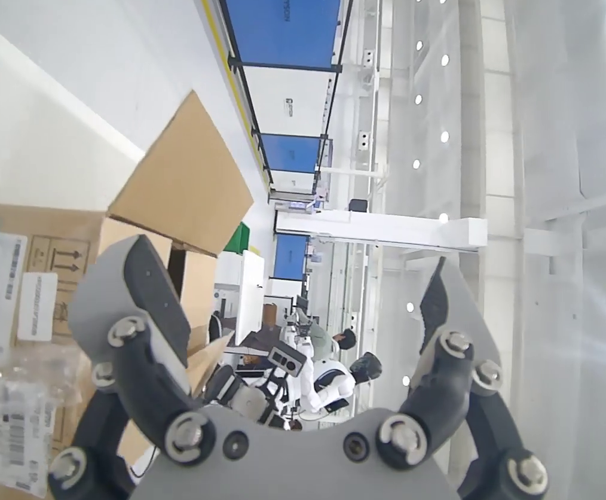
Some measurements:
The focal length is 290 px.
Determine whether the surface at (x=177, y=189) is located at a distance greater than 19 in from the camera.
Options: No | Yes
No
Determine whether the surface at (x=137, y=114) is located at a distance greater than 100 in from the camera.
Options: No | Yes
No
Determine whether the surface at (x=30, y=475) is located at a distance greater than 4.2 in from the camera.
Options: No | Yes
Yes
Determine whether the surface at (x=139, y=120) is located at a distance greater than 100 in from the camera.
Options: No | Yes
No
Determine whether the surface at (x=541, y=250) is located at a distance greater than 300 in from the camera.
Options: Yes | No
No
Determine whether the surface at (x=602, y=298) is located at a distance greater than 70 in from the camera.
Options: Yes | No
Yes
